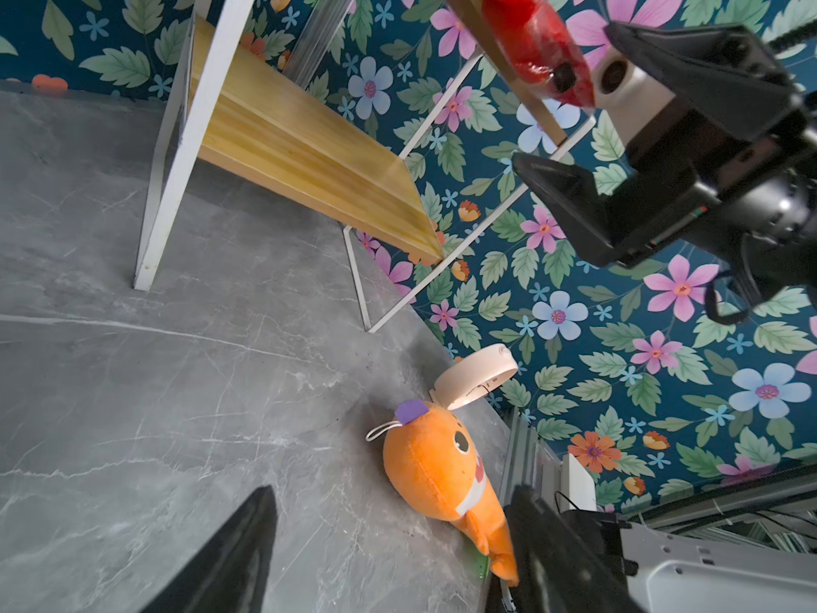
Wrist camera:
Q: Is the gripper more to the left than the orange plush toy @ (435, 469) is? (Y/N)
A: Y
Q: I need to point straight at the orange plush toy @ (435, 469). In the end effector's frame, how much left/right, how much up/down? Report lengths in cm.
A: right: 4.0 centimeters and down: 19.1 centimeters
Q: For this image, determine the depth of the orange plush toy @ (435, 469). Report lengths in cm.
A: 33.3 centimeters
